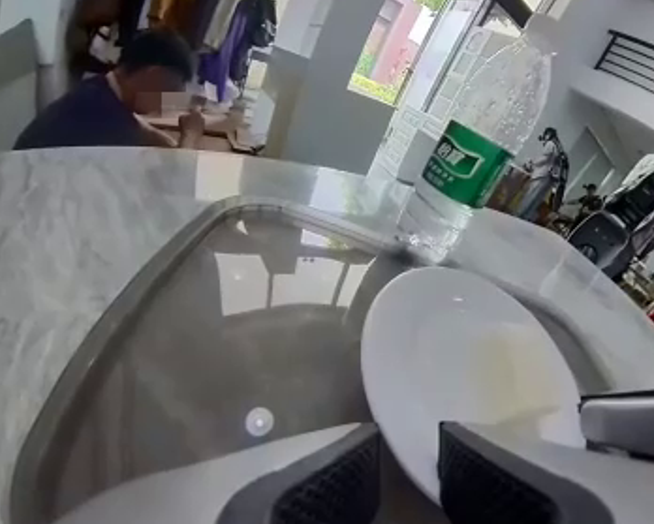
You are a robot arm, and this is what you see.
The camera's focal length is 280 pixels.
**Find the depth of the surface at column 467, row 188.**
20 centimeters from the camera.

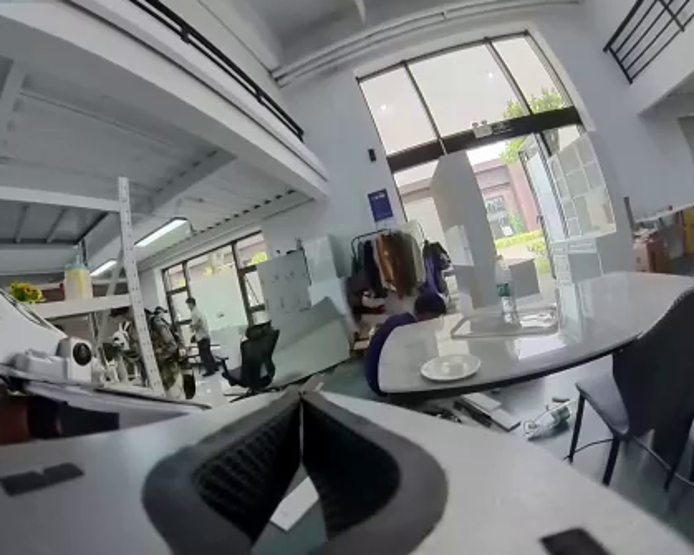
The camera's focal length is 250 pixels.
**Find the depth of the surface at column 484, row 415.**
139 centimeters from the camera.

